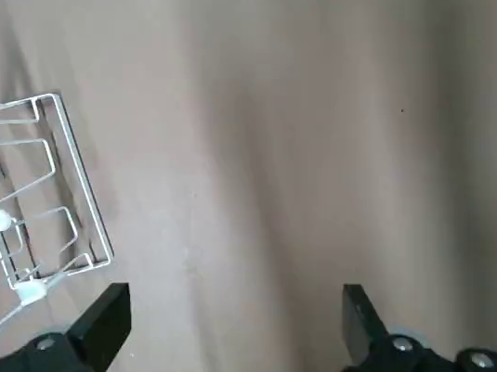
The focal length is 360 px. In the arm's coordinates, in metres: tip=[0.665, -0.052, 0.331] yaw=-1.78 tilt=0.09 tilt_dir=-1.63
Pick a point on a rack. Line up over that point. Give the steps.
Rack: at (28, 205)
Going straight down, the gripper lands at: (234, 183)
Offset right in the image ≈ -0.266 m
Offset up in the image ≈ -0.024 m
Image right, in the arm's axes = (cos(yaw), sin(yaw)) = (cos(-1.78), sin(-1.78)) = (-0.208, -0.978)
Image up, in the arm's axes = (-sin(yaw), cos(yaw)) = (0.978, -0.208)
Move = offset right * image right + offset up * image up = -0.266 * (-0.208, -0.978) + (-0.024) * (0.978, -0.208) = (0.032, 0.265) m
Target = tip + move = (0.665, -0.052) + (0.032, 0.265) = (0.697, 0.213) m
Length of the move = sqrt(0.032^2 + 0.265^2) = 0.267 m
Lined up before the move (within 0.02 m)? 0.267 >= 0.02, so no
